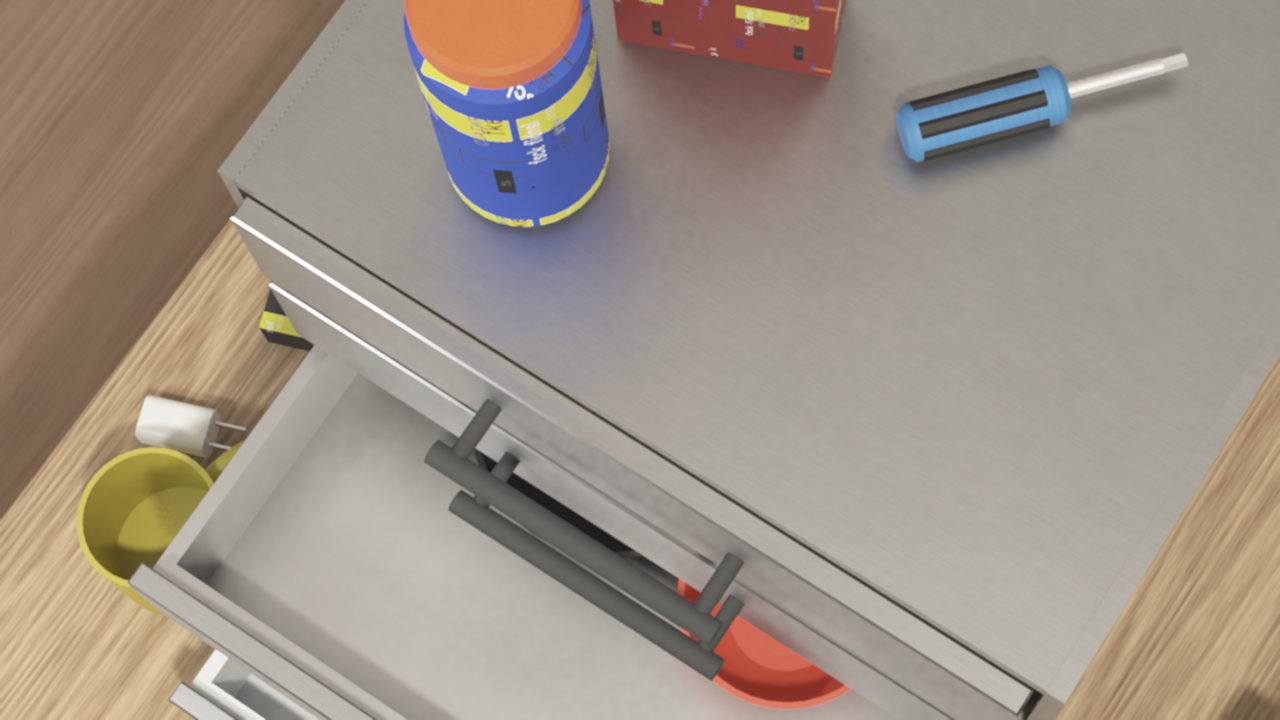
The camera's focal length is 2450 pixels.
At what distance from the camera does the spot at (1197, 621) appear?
approx. 1336 millimeters
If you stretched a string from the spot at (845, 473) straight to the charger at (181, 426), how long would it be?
approx. 550 millimeters
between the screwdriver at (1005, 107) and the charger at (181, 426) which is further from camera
the charger
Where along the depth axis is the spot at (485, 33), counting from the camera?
approx. 832 millimeters
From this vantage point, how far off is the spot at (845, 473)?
approx. 934 millimeters
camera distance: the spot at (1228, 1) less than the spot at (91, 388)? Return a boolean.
true
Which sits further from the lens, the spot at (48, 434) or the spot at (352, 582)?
the spot at (48, 434)
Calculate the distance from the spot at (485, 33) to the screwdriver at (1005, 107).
approx. 227 millimeters
